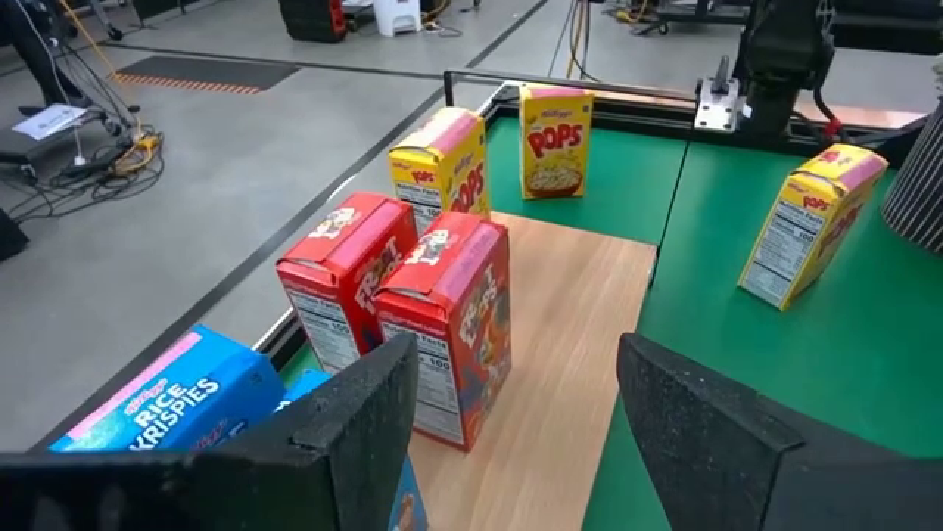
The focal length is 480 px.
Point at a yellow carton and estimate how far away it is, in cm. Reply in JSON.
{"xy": [827, 191], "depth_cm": 34.1}
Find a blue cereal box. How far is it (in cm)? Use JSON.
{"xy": [208, 390], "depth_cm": 18.4}
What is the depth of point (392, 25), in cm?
391.8
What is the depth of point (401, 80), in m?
3.237
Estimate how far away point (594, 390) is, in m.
0.317
